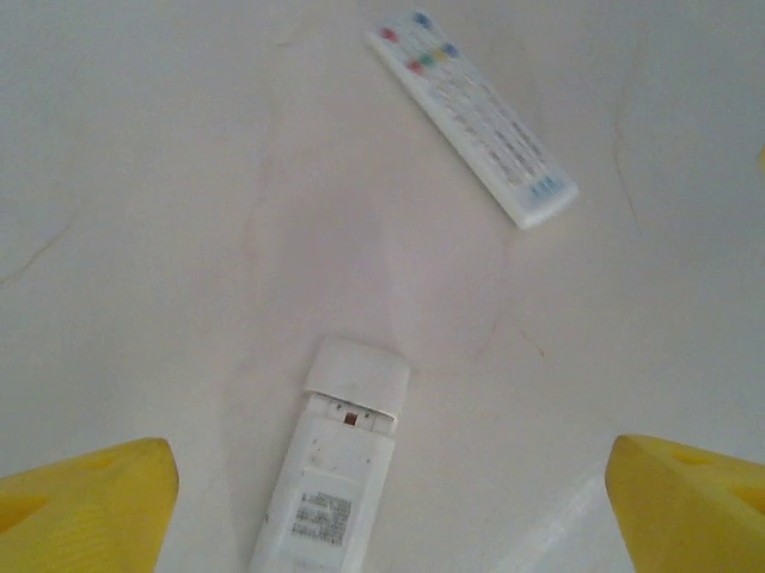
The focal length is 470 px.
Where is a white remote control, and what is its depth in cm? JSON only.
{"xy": [478, 123], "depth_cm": 31.0}
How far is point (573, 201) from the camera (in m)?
0.33
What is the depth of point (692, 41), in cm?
39.2
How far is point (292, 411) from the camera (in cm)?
26.1
